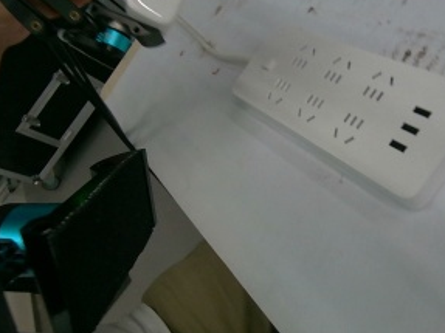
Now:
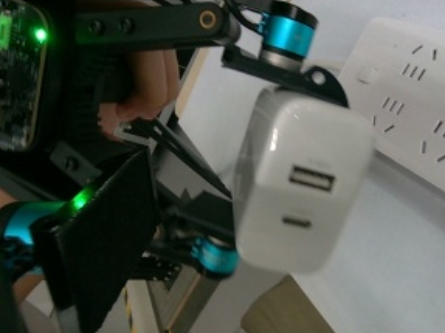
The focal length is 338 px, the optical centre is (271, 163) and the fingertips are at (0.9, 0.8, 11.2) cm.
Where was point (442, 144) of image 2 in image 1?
[311, 110]
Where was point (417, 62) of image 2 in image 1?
[302, 57]
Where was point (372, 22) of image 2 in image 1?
[278, 29]
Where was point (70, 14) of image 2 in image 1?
out of view
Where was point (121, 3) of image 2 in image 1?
out of view
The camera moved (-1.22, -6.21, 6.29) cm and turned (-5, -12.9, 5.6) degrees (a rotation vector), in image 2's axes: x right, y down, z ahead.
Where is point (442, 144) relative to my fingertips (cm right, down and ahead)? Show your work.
Same point in image 1: (311, 110)
Lens distortion: small
Without the rotation = (311, 110) rotated by (5, 12.9, -5.6) degrees = (386, 68)
Disparity in y = 68 - 144 = -76 px
Pixels from centre = 68 - 163 = -95 px
Depth = (focal length * move down - pixels from centre * move ahead) / disparity = (338 * (-6.21) - (-95) * 6.29) / (-76) = (-2098.98 - (-597.55)) / (-76) = -1501.43 / (-76) = 19.8 cm
Right of the camera = (x - centre x) * depth / focal length = (442 - 271) * 19.8 / 338 = 10.0 cm
Down from the camera = (y - centre y) * depth / focal length = (144 - 163) * 19.8 / 338 = -1.1 cm
Offset = (right, down, depth) - fingertips = (10.0, -1.1, 19.8) - (0.9, 0.8, 11.2) = (9.1, -1.9, 8.6) cm
Would closing now pinch that exact spot? no
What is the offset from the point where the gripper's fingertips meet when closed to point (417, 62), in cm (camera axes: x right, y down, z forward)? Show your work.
Same point in image 1: (302, 57)
Lens distortion: small
Without the rotation = (302, 57) rotated by (5, 12.9, -5.6) degrees = (371, 11)
Disparity in y = 11 - 62 = -51 px
Pixels from centre = 11 - 163 = -152 px
Depth = (focal length * move down - pixels from centre * move ahead) / disparity = (338 * (-6.21) - (-152) * 6.29) / (-51) = (-2098.98 - (-956.08)) / (-51) = -1142.9 / (-51) = 22.4 cm
Right of the camera = (x - centre x) * depth / focal length = (417 - 271) * 22.4 / 338 = 9.7 cm
Down from the camera = (y - centre y) * depth / focal length = (62 - 163) * 22.4 / 338 = -6.7 cm
Offset = (right, down, depth) - fingertips = (9.7, -6.7, 22.4) - (0.9, 0.8, 11.2) = (8.8, -7.5, 11.2) cm
Would closing now pinch that exact spot? no
